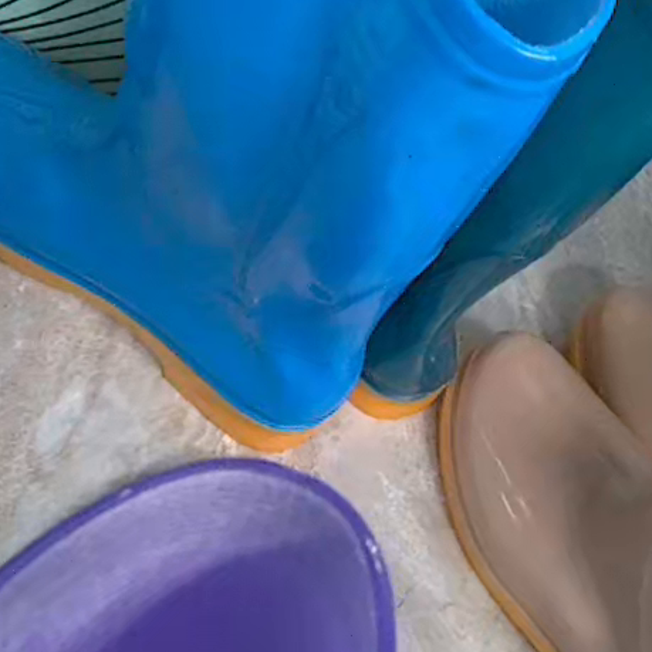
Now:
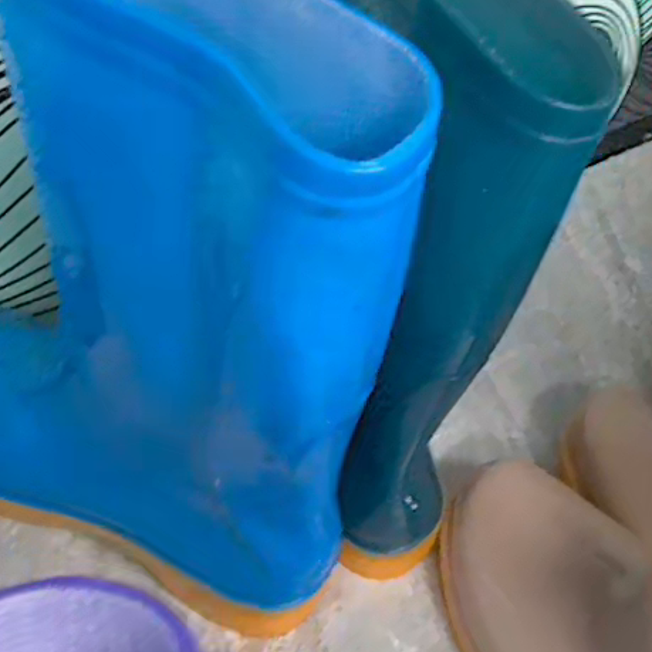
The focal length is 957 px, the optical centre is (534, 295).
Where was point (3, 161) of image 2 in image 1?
out of view
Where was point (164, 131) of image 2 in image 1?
out of view
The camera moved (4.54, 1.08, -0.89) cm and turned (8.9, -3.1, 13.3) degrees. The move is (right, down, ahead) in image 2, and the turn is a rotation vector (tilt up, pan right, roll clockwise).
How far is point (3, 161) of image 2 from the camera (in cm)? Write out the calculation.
In image 1: out of view, so can't triangulate
Estimated depth ≈ 45.2 cm
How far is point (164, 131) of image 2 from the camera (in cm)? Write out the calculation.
In image 1: out of view, so can't triangulate
Estimated depth ≈ 26.7 cm
